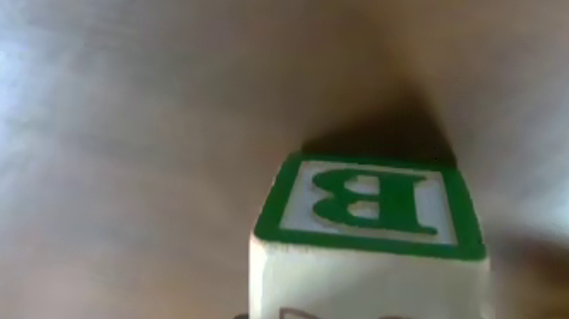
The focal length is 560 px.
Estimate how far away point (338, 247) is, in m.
0.07
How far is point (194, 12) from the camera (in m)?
0.08
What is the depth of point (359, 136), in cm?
9.4
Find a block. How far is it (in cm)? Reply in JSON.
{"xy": [367, 276], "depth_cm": 7.0}
